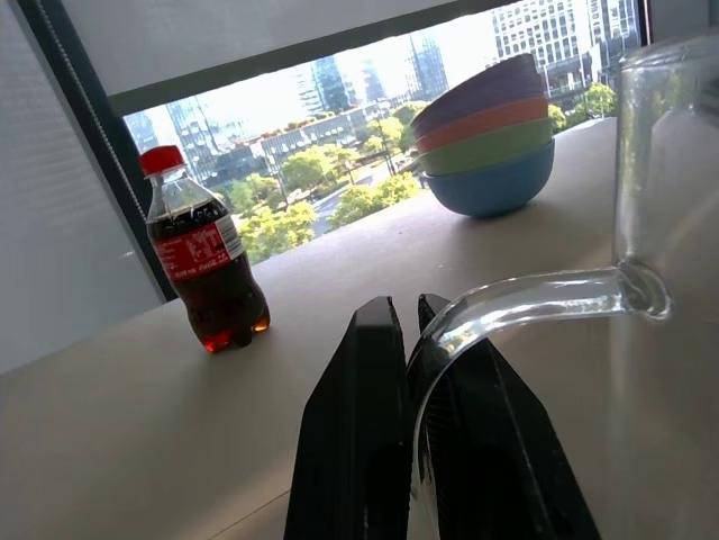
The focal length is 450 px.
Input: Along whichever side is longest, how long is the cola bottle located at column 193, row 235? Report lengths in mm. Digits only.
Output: 151
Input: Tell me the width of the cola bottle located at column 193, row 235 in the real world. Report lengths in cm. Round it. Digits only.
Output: 6
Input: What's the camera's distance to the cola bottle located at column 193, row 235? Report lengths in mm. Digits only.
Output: 298
